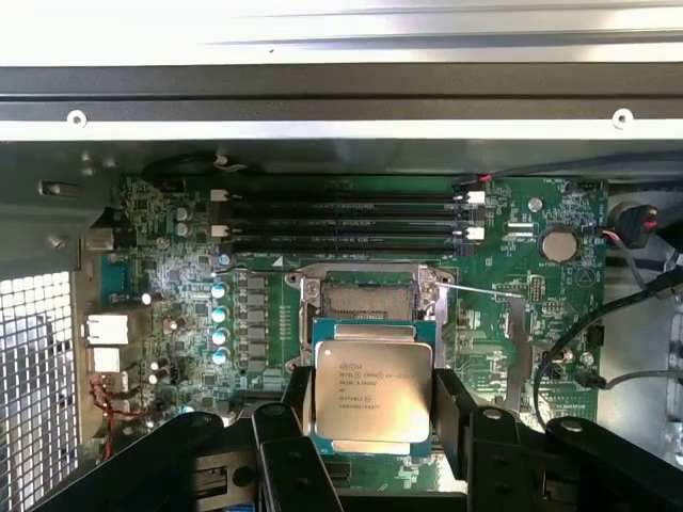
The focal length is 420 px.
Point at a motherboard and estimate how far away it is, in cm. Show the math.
Pixel: (240, 264)
Edges: (101, 300), (601, 300)
Size in the image = 601 - 101 = 500 px
True size: about 30.8 cm
Depth = focal length * true size / size in the image = 420 * 30.8 / 500 = 25.9 cm
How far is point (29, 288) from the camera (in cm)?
28.5
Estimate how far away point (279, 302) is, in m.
0.264
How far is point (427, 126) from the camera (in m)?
0.105
